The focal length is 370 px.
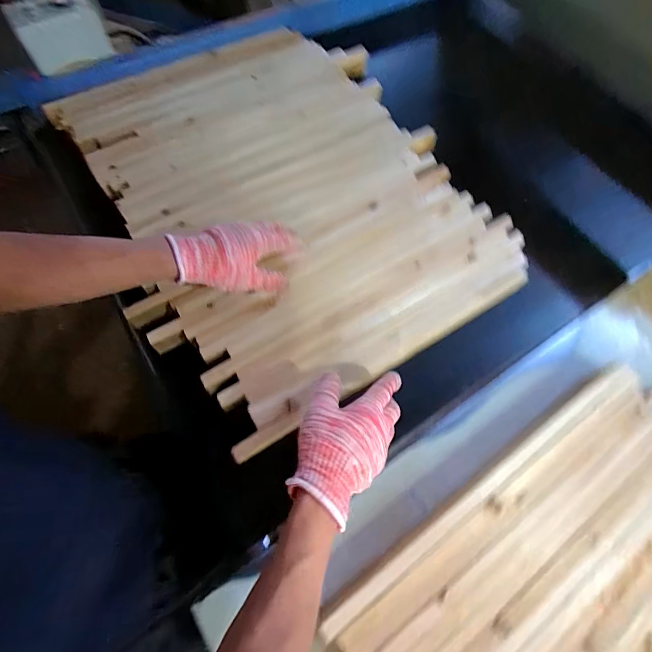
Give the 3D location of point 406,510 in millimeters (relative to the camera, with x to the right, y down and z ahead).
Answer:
(99, 226, 459)

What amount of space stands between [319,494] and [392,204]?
46.5 centimetres

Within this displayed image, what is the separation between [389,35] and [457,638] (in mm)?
1239

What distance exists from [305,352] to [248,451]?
0.14m

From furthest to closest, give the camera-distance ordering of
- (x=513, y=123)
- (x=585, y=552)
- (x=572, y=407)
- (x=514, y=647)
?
1. (x=513, y=123)
2. (x=572, y=407)
3. (x=585, y=552)
4. (x=514, y=647)

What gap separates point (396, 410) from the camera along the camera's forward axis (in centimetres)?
43.1

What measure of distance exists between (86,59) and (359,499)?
2.956 ft

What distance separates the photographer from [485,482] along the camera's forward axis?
435 millimetres

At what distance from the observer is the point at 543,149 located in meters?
1.02

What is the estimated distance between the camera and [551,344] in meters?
0.56

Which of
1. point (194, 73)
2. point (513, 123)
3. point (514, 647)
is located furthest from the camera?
point (513, 123)

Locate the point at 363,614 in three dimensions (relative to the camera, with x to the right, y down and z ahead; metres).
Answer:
(0.039, 0.294, 0.382)

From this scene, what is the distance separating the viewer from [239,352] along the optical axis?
1.630 ft

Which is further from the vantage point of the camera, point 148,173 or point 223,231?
point 148,173

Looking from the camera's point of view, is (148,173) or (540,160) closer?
(148,173)

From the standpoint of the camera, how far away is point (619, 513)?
17.05 inches

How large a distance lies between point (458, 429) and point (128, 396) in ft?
4.51

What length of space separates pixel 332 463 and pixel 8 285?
1.191ft

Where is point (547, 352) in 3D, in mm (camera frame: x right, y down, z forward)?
(326, 39, 551)

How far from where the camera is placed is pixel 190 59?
2.508ft

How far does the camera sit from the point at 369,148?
0.66 meters

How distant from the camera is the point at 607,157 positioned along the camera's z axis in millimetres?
1011

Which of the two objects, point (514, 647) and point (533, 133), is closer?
point (514, 647)
